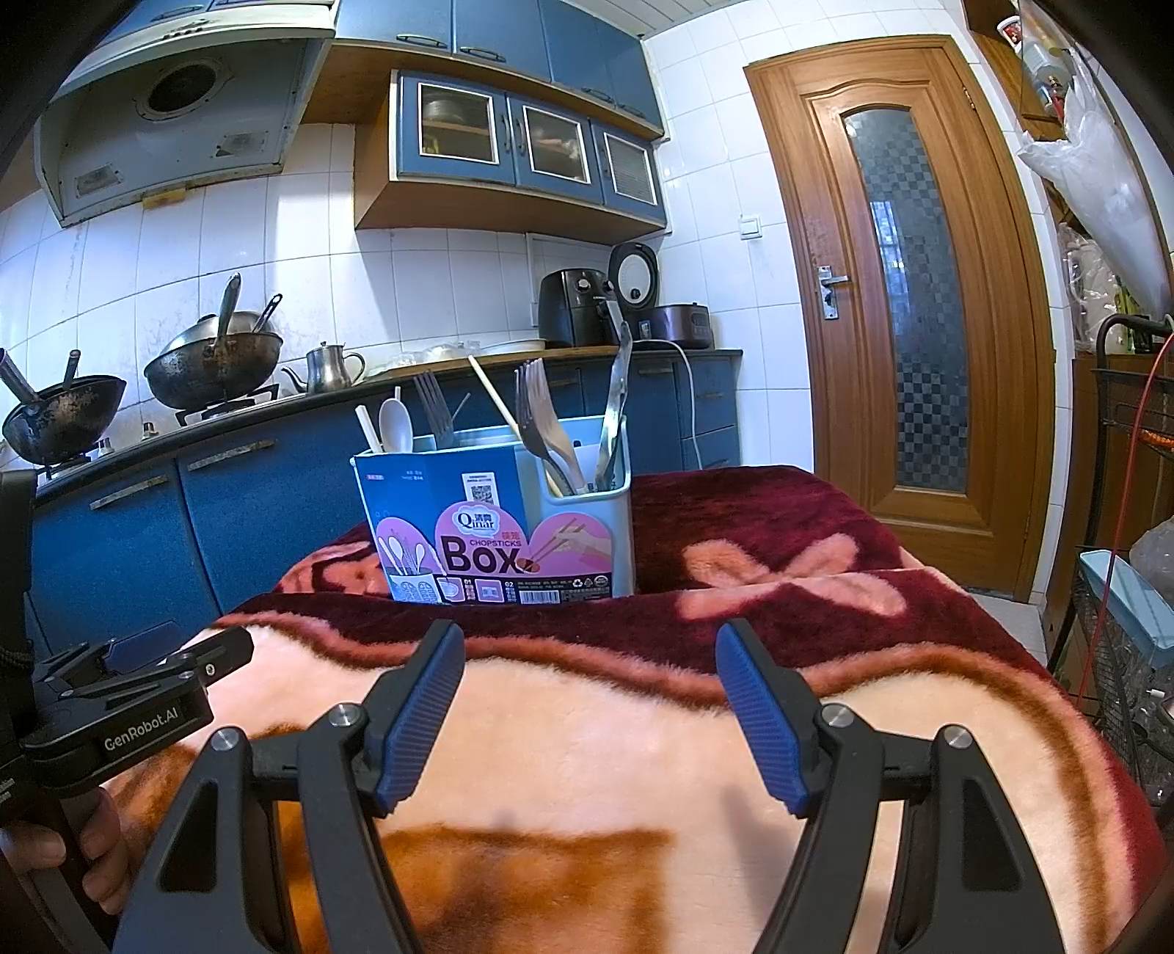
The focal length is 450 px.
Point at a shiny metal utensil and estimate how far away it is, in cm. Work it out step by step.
Location: (527, 428)
Opposite edges: (515, 385), (559, 495)
Span in the image = √((559 - 515)² + (495 - 385)²) = 118 px
Actual span ≈ 6.9 cm
Distance from the camera = focal length × actual span / span in the image = 450 × 6.9 / 118 = 26.3 cm
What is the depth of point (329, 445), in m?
0.64
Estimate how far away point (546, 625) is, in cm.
25.7
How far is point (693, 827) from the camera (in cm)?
11.6
